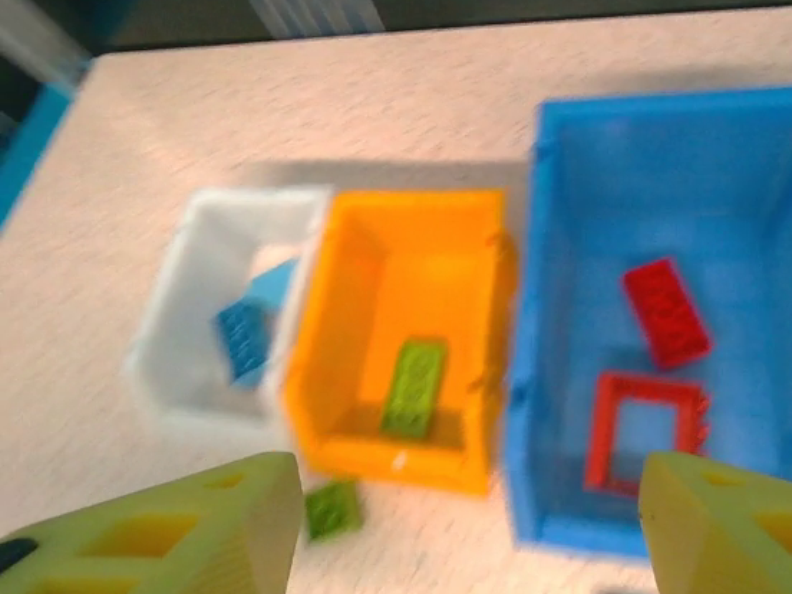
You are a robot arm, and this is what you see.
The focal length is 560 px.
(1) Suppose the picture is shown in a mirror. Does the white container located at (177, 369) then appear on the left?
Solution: no
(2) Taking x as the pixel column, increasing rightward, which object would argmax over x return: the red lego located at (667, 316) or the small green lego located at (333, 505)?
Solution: the red lego
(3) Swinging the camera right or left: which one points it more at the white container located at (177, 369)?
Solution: left
